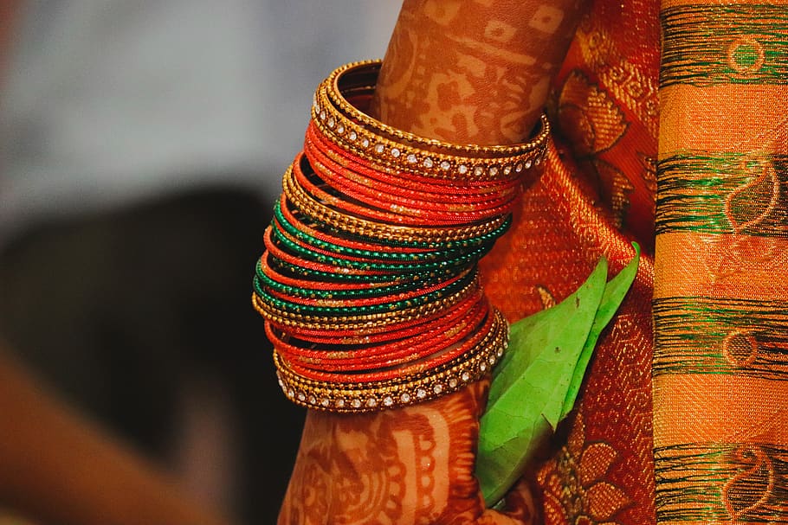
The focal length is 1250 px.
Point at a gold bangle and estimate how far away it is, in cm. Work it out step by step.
Position in the image: (423, 156)
Endpoints: (317, 127), (539, 163)
Apparent size = √((539 − 317)² + (163 − 127)²) = 225 px
Real size ≈ 6.3 cm
Distance from the camera = focal length × real size ÷ apparent size = 1250 × 6.3 ÷ 225 = 35.0 cm
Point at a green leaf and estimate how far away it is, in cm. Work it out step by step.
Position in the image: (541, 377)
Endpoints: (481, 491), (637, 250)
Apparent size = √((637 − 481)² + (491 − 250)²) = 287 px
Real size ≈ 8.9 cm
Distance from the camera = focal length × real size ÷ apparent size = 1250 × 8.9 ÷ 287 = 38.8 cm
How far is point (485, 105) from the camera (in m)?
0.353
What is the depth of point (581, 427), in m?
0.420
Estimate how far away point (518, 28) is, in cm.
34.4
